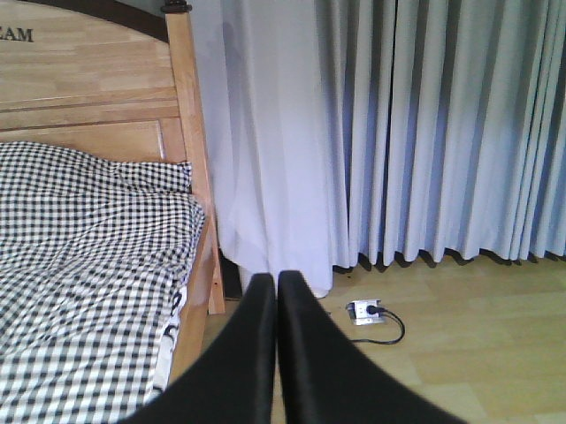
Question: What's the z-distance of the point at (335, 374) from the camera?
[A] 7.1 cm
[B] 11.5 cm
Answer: [A]

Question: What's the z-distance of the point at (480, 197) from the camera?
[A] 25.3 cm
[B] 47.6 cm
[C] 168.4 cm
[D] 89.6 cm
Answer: [C]

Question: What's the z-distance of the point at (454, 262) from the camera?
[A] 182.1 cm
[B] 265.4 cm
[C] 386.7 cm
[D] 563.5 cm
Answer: [A]

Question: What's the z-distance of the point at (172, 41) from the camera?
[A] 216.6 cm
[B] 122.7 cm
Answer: [B]

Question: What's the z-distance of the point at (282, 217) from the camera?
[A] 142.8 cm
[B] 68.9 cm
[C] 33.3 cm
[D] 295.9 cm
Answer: [A]

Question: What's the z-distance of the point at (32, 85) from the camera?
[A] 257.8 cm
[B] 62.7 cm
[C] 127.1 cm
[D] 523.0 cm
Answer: [C]

